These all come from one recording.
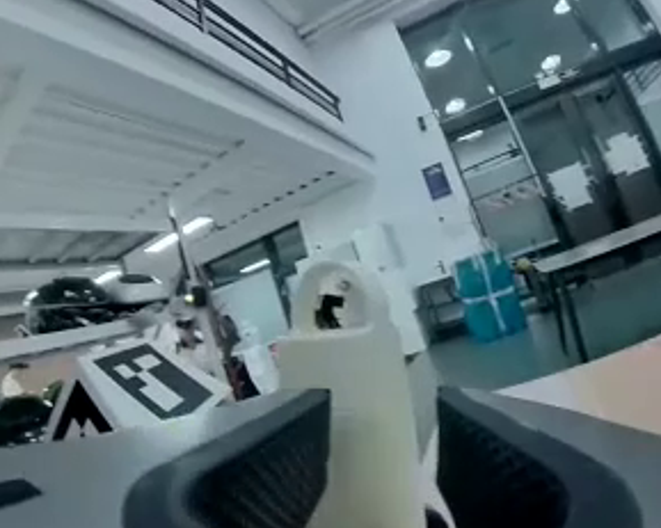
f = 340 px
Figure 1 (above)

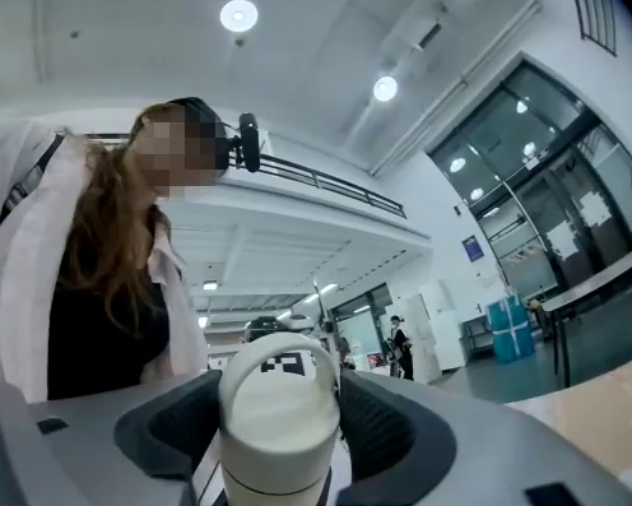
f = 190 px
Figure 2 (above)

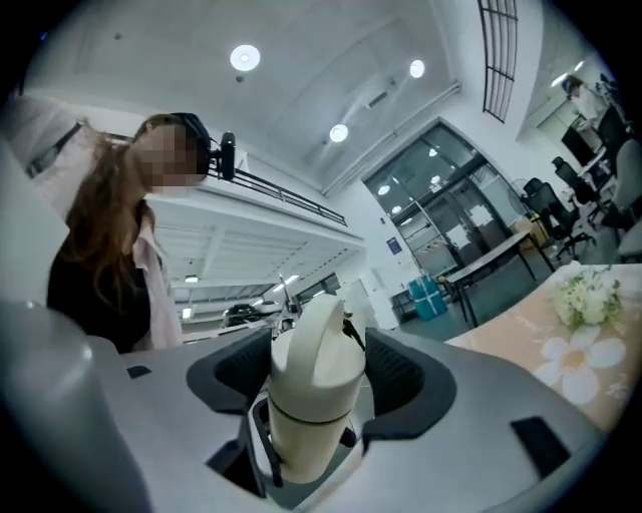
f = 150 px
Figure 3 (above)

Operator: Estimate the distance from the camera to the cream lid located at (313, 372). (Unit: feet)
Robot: 0.2 ft
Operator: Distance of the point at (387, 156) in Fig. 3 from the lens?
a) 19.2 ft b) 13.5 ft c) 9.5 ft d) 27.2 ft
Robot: b)
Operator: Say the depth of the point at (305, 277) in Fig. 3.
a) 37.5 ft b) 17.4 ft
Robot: b)
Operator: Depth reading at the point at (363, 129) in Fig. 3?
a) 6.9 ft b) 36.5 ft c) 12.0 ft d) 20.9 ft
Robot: c)
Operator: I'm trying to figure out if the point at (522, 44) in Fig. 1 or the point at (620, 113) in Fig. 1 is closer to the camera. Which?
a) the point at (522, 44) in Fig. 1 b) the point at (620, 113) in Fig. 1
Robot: b)
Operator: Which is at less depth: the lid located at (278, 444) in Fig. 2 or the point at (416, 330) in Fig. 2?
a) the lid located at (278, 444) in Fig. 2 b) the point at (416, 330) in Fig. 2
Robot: a)
